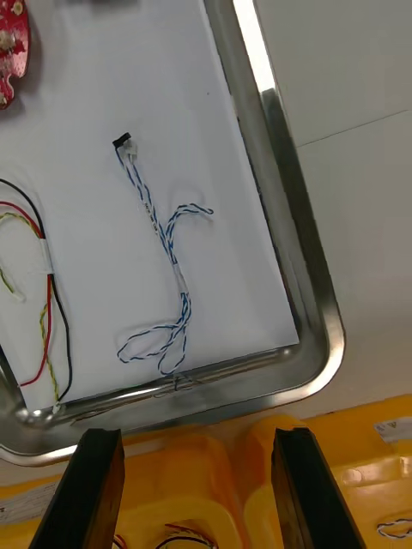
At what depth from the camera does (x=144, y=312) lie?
9.29 inches

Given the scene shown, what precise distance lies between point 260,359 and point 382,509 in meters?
0.162

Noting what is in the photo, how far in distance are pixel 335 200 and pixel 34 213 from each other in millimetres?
198

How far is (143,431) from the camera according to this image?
0.225 m

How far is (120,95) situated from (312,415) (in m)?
0.257

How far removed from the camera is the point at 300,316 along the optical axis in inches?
8.91

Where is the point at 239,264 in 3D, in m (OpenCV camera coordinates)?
(0.027, -0.006, 0.225)

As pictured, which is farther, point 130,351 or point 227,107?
point 130,351

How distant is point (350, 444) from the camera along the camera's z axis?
0.666 feet

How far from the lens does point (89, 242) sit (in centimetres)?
22.7

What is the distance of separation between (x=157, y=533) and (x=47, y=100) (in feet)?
1.104

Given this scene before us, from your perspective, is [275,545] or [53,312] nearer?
[275,545]

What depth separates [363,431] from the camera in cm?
21.4

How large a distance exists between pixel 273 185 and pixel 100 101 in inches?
4.67

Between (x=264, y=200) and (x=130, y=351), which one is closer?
(x=264, y=200)

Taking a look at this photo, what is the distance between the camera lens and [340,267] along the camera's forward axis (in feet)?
0.739

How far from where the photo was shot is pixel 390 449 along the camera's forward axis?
186mm

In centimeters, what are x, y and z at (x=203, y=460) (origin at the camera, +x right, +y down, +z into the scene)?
(0.4, 12.9, 23.3)

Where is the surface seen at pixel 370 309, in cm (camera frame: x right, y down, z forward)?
(11.7, 2.4, 23.1)

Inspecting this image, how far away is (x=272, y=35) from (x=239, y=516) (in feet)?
0.947

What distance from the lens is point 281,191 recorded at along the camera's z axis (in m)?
0.191
